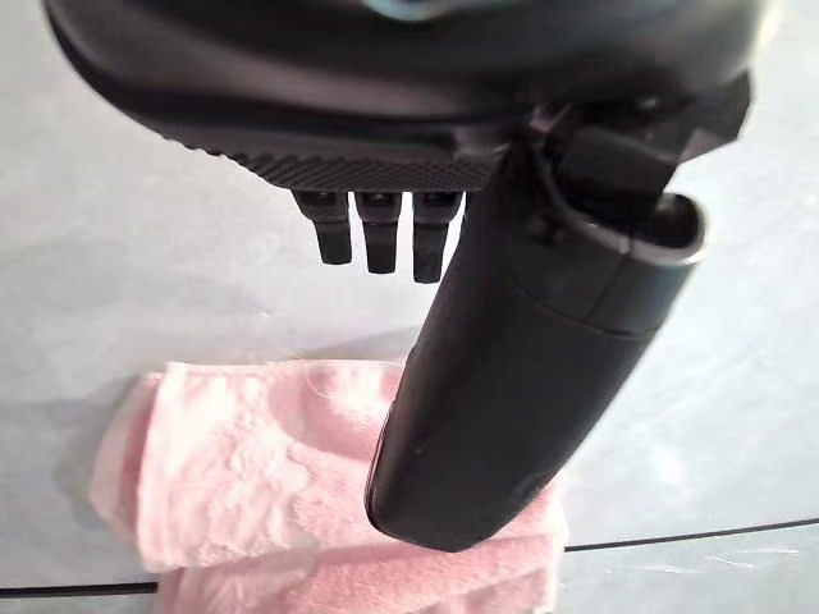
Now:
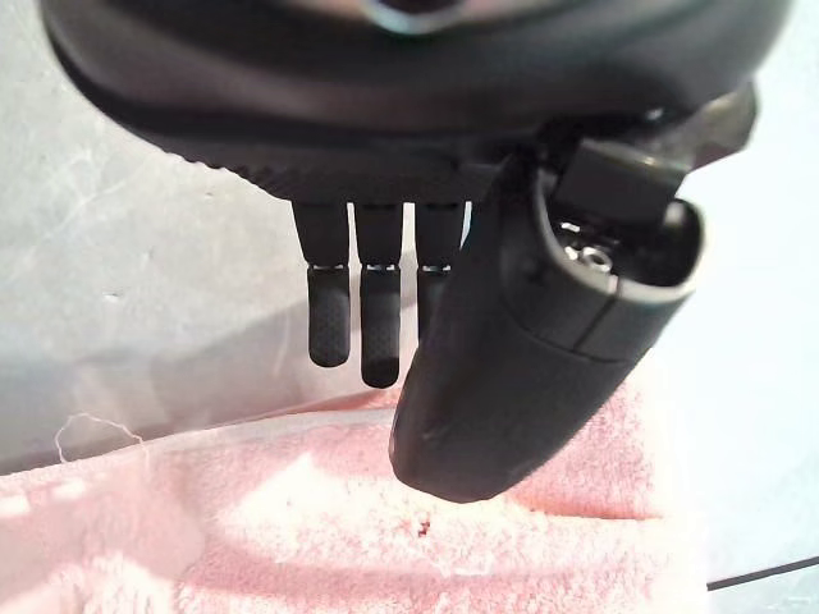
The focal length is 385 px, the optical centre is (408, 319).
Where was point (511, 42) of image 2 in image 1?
on the gripper
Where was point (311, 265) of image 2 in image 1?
moved
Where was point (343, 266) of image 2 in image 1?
on the gripper
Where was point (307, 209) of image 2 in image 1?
on the gripper
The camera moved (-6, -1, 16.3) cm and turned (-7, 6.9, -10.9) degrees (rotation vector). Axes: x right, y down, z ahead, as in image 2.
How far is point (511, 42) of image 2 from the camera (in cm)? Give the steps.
Match in image 1: it moves with the camera, so can't triangulate
Estimated depth ~ 4.3 cm
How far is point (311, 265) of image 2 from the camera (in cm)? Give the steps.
Match in image 1: it moved, so can't triangulate
Estimated depth ~ 5.1 cm
